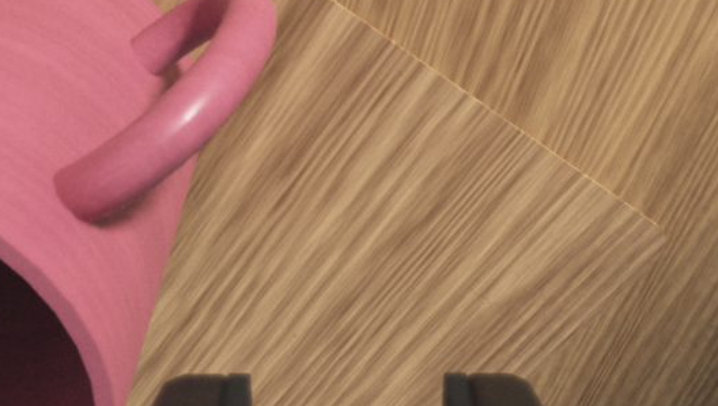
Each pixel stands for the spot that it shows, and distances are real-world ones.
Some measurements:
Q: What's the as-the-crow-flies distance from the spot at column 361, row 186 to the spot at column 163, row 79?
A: I'd say 6.8 cm.
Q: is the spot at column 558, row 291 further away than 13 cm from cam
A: yes
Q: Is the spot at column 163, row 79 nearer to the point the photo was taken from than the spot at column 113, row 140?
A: no
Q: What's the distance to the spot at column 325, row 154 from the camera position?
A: It's 24.8 cm away.
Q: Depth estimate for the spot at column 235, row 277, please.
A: 26.8 cm.
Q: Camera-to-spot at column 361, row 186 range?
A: Maybe 25.4 cm.
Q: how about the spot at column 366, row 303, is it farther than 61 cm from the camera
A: no
